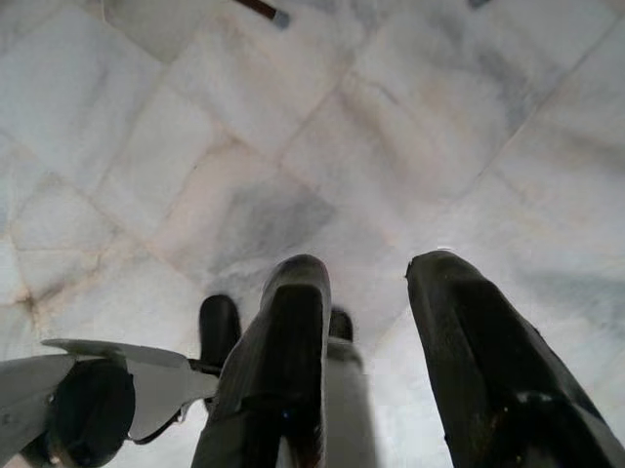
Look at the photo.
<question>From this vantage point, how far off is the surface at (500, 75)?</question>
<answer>623 millimetres</answer>
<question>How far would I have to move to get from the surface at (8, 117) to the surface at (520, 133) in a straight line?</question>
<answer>937 millimetres</answer>
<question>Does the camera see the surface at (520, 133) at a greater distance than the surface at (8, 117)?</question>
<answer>no</answer>
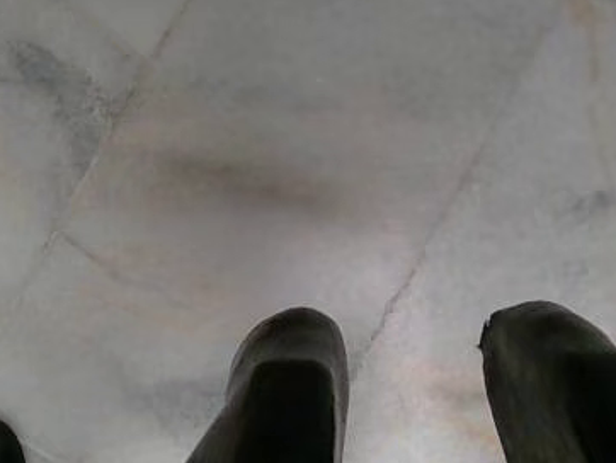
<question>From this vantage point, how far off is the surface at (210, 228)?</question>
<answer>653 millimetres</answer>
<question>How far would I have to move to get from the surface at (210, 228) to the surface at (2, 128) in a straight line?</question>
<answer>232 millimetres</answer>
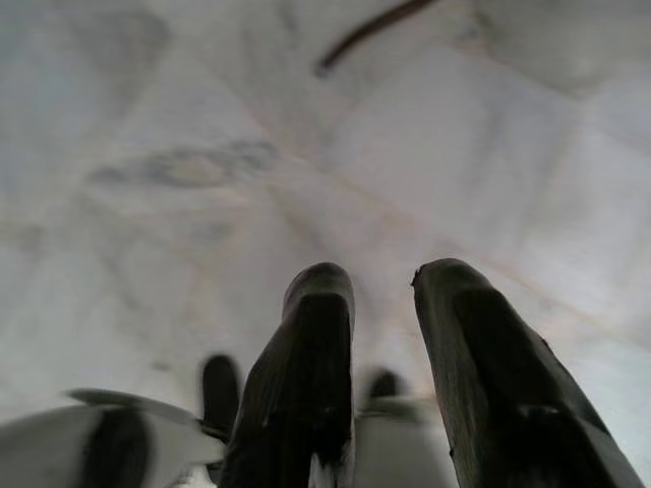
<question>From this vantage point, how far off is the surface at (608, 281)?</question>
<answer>581 millimetres</answer>
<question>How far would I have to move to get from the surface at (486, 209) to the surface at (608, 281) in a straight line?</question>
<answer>197 millimetres</answer>
